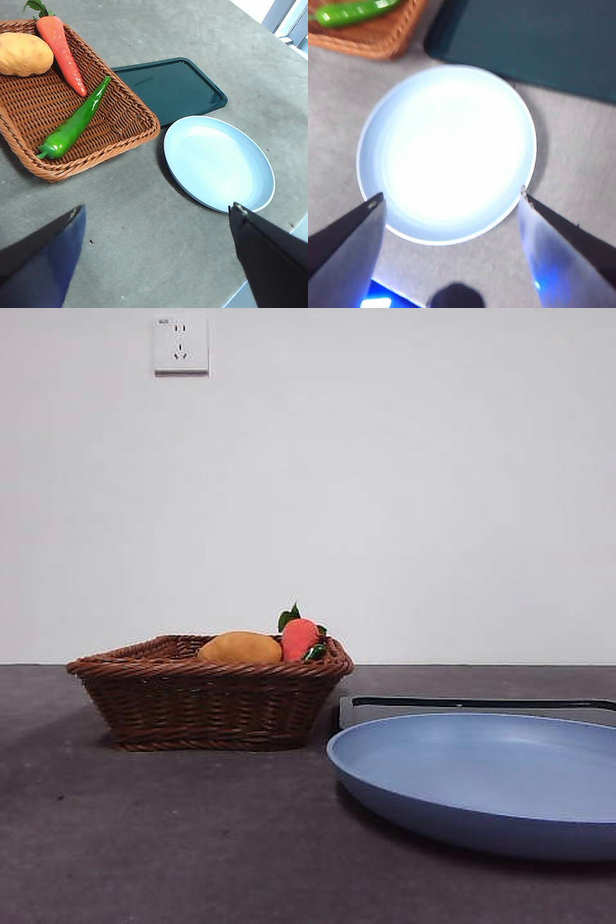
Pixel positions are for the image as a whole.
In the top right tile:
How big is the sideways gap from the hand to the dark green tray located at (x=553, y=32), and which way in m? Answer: 0.119 metres right
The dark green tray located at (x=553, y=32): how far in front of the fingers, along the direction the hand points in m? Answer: roughly 0.280 metres
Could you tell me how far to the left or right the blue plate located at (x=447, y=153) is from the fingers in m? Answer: 0.005 metres left
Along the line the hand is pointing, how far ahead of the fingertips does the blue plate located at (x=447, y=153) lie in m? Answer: roughly 0.219 metres
